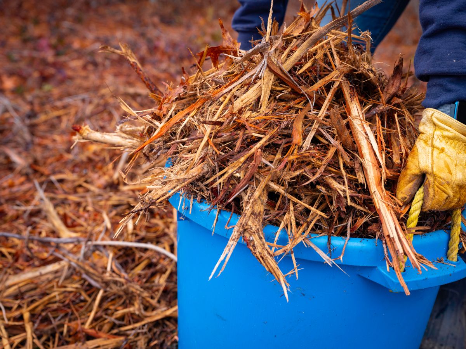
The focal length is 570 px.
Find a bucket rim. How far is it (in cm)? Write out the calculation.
Pixel: (336, 242)
Endpoints: (171, 203), (443, 256)
Size in the image = √((443 − 171)² + (256 − 203)²) = 277 px
True size ≈ 38.9 cm
Distance = focal length × true size / size in the image = 570 × 38.9 / 277 = 80.0 cm
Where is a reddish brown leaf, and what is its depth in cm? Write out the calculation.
Pixel: (221, 48)
Endpoints: (200, 63), (231, 37)
Size in the image = √((231 − 200)² + (63 − 37)²) = 40 px
True size ≈ 6.9 cm
Distance = focal length × true size / size in the image = 570 × 6.9 / 40 = 98.3 cm
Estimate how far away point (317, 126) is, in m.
0.838
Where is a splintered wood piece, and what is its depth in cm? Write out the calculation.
Pixel: (376, 185)
Endpoints: (343, 81), (408, 293)
Size in the image = √((408 − 343)² + (293 − 81)²) = 222 px
True size ≈ 31.7 cm
Distance = focal length × true size / size in the image = 570 × 31.7 / 222 = 81.4 cm
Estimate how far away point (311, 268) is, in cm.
79.8
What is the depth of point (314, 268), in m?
0.797
